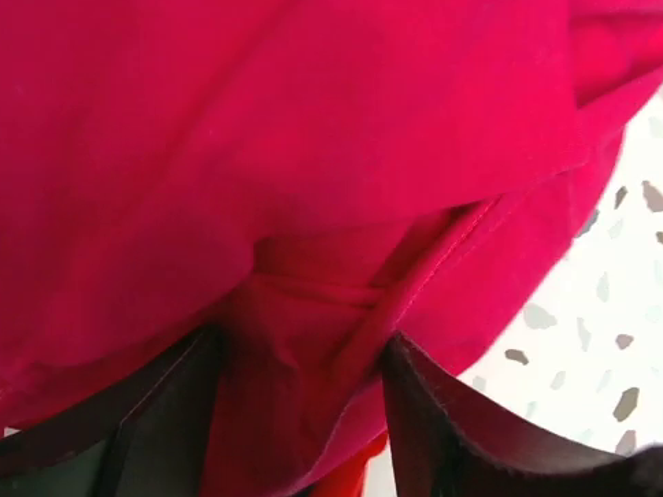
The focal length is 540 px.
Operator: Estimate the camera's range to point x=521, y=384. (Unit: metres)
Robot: Depth: 0.260 metres.
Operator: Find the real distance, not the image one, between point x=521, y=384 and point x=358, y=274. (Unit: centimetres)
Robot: Approximately 16.3 centimetres.
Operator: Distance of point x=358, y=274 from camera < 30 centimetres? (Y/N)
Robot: Y
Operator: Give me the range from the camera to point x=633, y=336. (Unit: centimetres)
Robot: I'd say 27.7 centimetres.
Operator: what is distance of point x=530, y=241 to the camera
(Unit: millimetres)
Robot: Close to 156 millimetres.
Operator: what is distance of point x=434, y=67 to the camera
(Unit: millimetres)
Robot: Somewhere near 119 millimetres.
